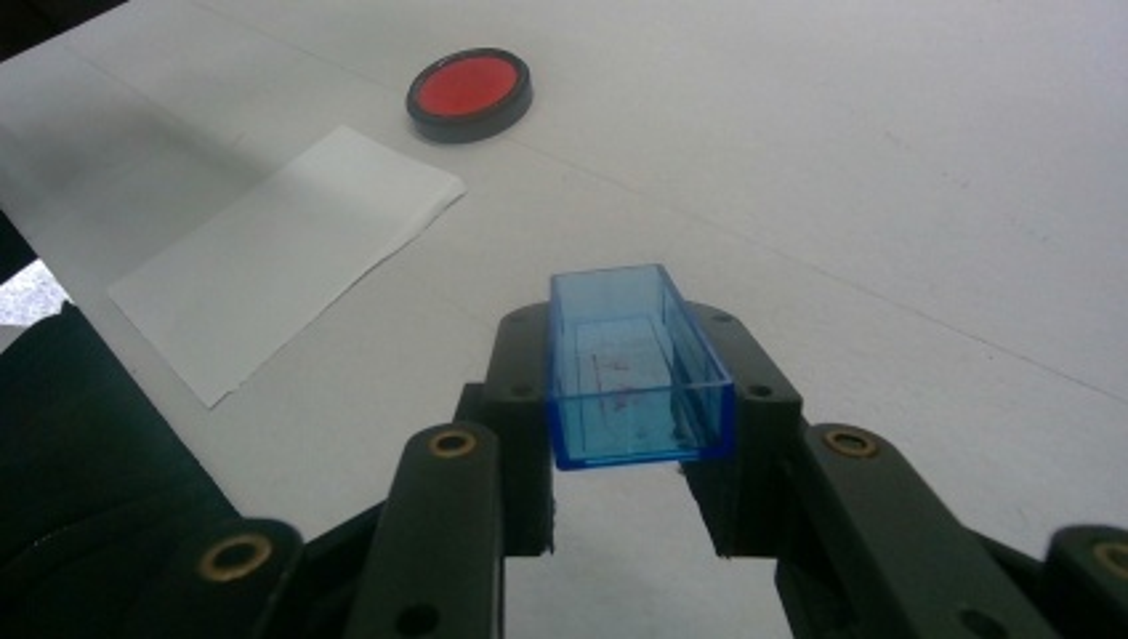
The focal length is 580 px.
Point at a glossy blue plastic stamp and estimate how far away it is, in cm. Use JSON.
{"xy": [637, 398], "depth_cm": 7.6}
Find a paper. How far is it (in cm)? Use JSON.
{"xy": [224, 296], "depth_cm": 26.4}
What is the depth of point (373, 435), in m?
0.211
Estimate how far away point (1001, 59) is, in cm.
27.1
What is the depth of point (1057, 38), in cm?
27.3
